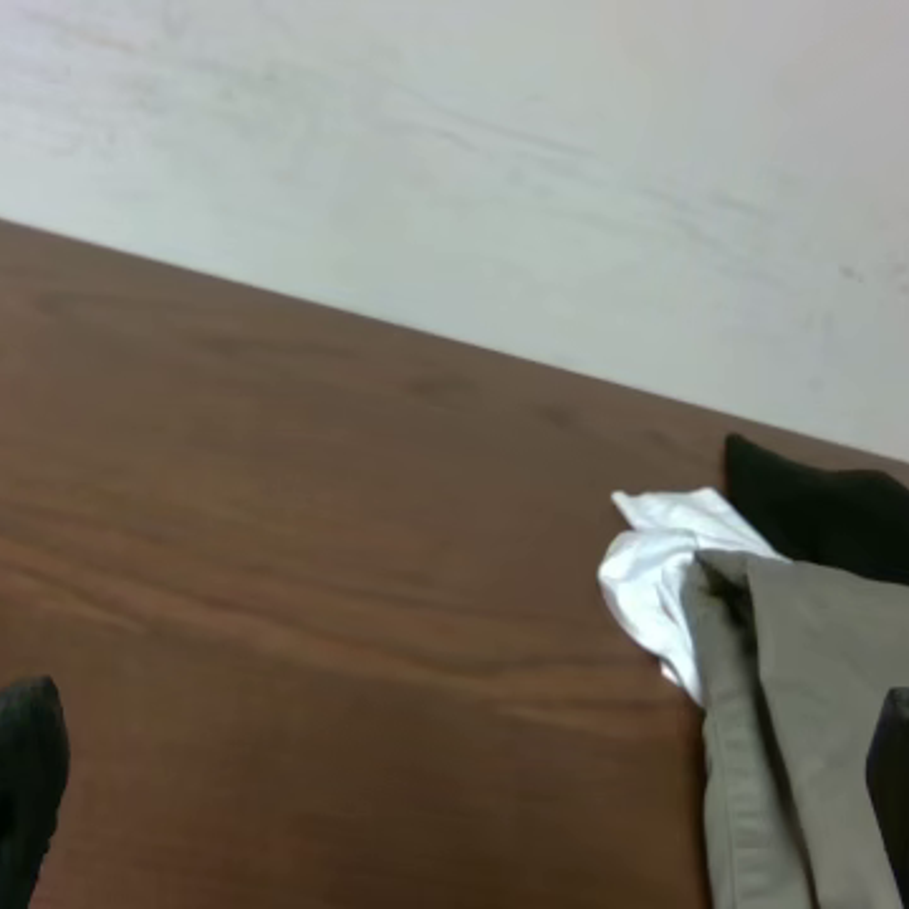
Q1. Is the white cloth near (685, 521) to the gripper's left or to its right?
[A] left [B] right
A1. B

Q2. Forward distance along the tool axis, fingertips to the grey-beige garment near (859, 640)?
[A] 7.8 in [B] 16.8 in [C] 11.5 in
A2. A

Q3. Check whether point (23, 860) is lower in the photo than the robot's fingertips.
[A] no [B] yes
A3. B

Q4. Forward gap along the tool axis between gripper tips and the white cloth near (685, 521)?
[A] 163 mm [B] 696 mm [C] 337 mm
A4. C

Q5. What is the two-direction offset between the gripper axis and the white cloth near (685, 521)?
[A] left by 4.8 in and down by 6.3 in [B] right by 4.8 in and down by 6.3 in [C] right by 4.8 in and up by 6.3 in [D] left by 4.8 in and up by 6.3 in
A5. B

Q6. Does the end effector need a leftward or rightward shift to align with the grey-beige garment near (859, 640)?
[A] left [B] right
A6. B

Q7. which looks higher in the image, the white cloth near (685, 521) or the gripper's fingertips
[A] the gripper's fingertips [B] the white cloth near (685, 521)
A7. B

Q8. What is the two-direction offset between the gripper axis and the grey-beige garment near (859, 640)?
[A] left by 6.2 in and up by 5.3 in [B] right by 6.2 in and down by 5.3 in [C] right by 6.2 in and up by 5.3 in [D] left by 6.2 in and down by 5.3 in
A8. B

